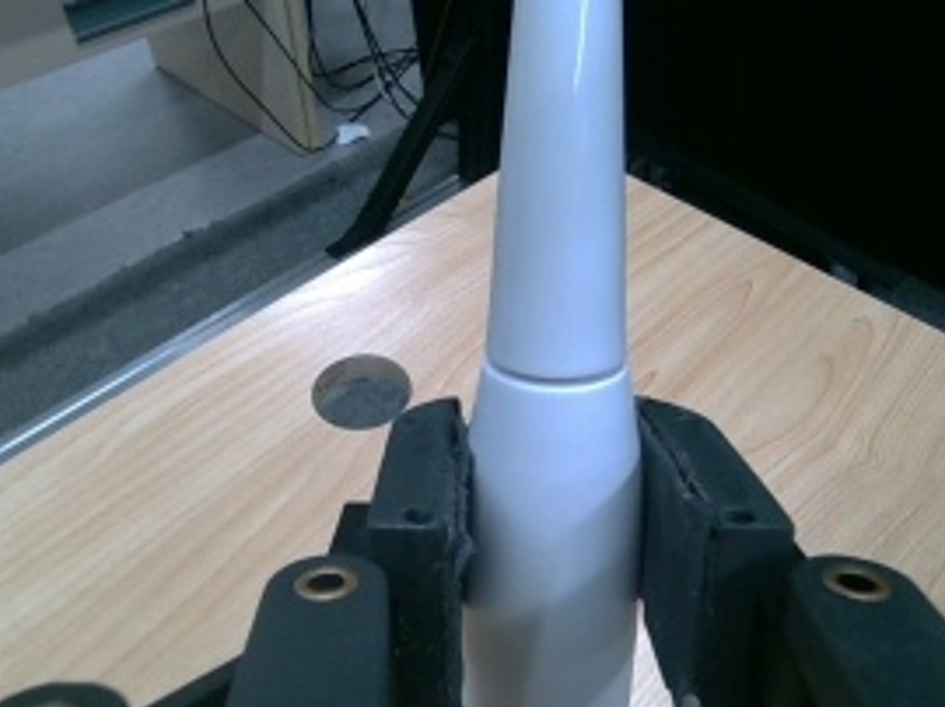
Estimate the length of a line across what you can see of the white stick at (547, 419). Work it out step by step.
Real size ≈ 1.9 cm
Edges: (474, 418), (635, 421)
Size in the image = √((635 − 474)² + (421 − 418)²) = 161 px
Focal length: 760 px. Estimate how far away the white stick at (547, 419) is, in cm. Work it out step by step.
Depth = focal length × real size ÷ size in the image = 760 × 1.9 ÷ 161 = 9.0 cm
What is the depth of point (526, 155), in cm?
8.3
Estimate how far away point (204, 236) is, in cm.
139.8
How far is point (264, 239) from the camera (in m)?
1.400
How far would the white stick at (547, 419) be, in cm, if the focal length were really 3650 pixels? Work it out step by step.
Depth = focal length × real size ÷ size in the image = 3650 × 1.9 ÷ 161 = 43.1 cm
